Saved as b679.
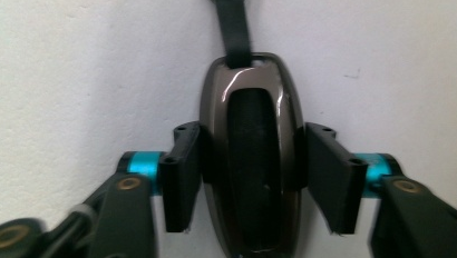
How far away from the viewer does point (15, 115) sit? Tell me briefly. 4.3 inches from the camera.
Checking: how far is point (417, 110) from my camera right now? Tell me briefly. That's 4.2 inches.
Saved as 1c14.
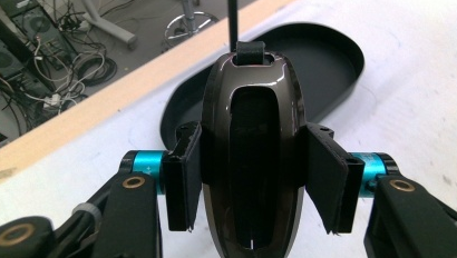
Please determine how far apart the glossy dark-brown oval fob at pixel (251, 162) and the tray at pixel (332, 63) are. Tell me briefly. I'd say 13.0 inches.
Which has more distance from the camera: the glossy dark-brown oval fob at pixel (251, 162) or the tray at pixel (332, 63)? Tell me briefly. The tray, I'd say.
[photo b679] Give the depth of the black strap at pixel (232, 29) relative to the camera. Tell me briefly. 3.3 inches or so.
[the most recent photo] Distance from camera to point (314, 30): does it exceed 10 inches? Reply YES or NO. YES.
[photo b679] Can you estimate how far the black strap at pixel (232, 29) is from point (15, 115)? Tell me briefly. Around 4.2 inches.
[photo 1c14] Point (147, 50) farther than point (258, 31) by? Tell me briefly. Around 41.1 inches deeper.
